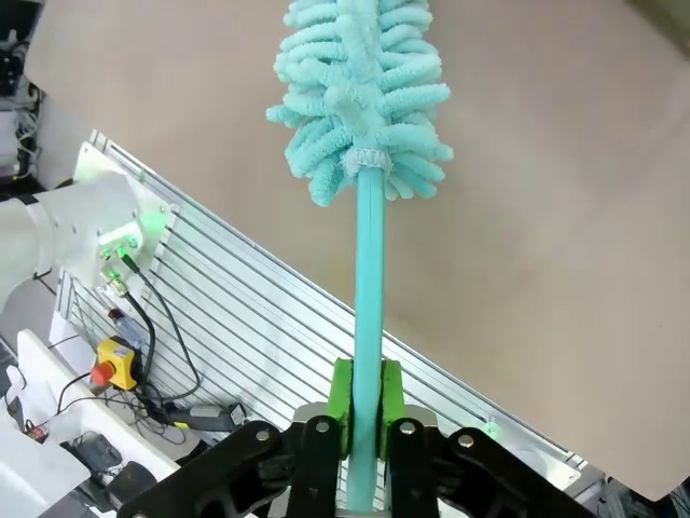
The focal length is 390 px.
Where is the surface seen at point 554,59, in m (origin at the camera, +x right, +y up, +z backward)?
(0.179, 0.172, -0.255)

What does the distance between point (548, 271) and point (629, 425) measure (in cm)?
21.6

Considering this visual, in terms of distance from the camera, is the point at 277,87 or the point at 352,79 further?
the point at 277,87

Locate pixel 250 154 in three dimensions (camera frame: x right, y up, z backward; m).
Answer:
(-0.085, 0.115, -0.375)

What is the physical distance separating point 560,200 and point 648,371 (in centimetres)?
20.6

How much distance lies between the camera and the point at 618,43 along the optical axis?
228mm

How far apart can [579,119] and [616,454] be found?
364 mm

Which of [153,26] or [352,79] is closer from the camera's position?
[352,79]

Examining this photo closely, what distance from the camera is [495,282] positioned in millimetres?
333

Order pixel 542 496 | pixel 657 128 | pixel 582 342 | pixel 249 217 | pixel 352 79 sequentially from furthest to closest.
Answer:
1. pixel 249 217
2. pixel 582 342
3. pixel 657 128
4. pixel 352 79
5. pixel 542 496

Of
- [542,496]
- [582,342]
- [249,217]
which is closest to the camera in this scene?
[542,496]

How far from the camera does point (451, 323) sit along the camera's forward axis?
360mm

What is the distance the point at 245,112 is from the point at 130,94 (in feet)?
0.574

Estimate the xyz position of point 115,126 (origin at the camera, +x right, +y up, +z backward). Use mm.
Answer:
(-280, 183, -425)

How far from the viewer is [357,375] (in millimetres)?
130

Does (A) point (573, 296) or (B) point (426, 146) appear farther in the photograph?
(A) point (573, 296)

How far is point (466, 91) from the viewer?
0.955 ft

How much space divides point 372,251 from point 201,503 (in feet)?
0.309

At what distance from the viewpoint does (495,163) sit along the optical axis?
302 millimetres

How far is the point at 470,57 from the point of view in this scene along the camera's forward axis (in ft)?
0.919

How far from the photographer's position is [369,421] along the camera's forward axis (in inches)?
4.97

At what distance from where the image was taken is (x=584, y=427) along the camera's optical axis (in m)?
0.342

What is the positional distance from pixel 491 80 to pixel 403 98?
0.665 ft
